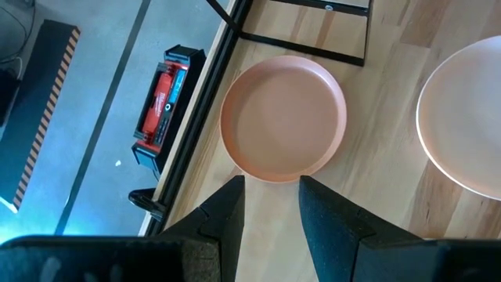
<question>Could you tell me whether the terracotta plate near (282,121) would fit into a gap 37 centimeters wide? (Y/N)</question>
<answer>Y</answer>
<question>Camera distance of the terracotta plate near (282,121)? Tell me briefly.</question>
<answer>Looks like 38.3 centimeters.</answer>
